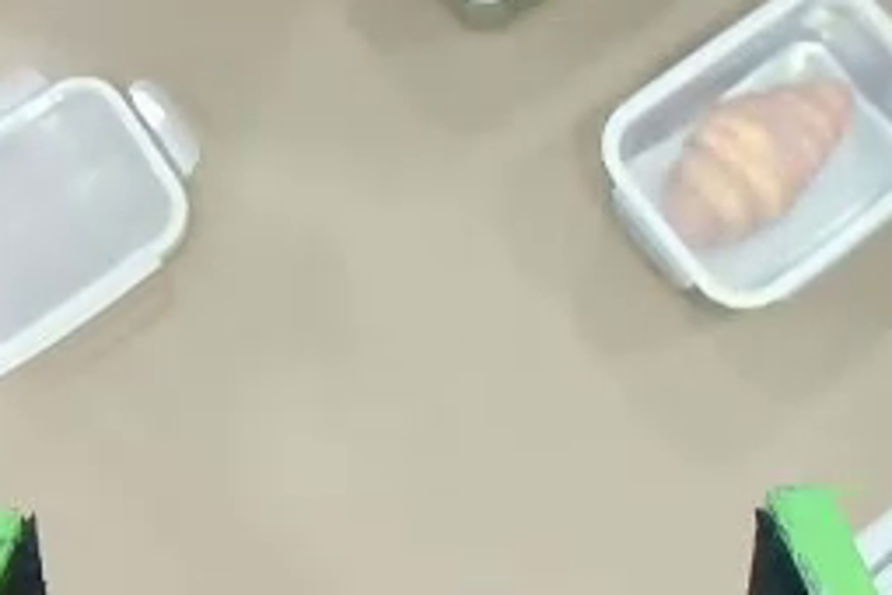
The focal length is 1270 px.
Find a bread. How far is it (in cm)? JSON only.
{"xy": [746, 162], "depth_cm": 68.3}
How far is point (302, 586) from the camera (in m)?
0.657
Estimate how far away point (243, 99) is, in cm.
75.0
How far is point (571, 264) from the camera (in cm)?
71.0
